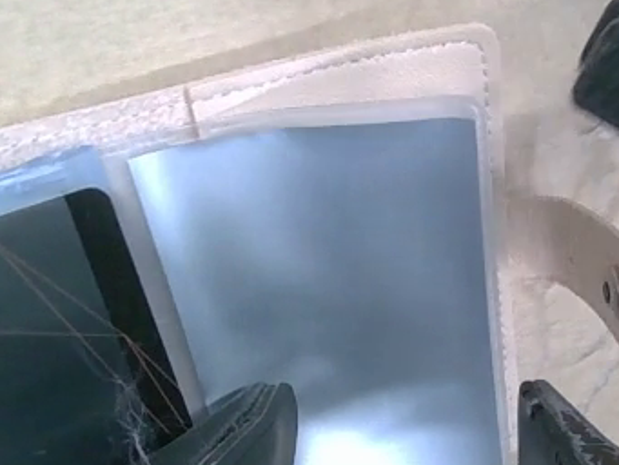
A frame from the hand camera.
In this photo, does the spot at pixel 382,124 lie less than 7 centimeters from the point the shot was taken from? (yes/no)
No
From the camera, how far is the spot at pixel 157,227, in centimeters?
Approximately 14 centimeters
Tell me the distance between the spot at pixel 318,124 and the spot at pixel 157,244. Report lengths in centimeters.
Approximately 4 centimeters
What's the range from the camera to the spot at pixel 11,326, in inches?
Approximately 5 inches
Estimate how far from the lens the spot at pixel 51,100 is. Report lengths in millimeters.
Approximately 130 millimeters
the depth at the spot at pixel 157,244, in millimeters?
Approximately 139 millimeters
